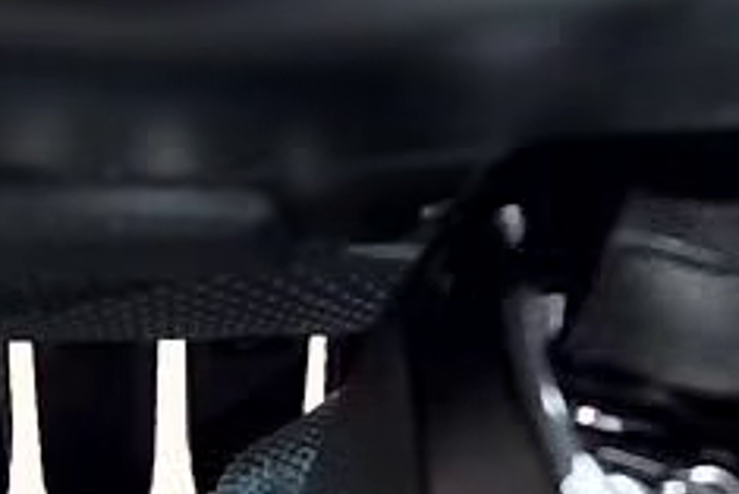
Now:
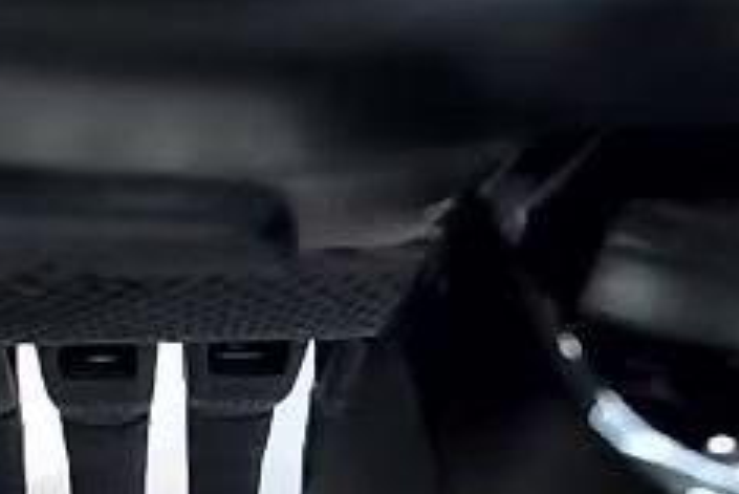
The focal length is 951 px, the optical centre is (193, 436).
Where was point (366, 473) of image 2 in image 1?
on the gripper
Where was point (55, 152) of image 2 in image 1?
on the gripper
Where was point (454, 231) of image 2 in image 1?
on the gripper
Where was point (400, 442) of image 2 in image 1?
on the gripper
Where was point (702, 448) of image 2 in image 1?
on the gripper
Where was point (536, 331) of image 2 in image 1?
on the gripper
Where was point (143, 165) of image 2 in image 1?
on the gripper
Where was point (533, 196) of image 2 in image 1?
on the gripper
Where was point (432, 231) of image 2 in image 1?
on the gripper
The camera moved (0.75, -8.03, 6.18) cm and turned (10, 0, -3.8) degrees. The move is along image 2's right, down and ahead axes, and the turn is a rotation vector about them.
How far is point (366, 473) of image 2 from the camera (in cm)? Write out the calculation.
Match in image 1: it moves with the camera, so can't triangulate
Estimated depth ~ 6.5 cm
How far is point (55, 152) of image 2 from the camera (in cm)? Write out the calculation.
Match in image 1: it moves with the camera, so can't triangulate
Estimated depth ~ 6.0 cm
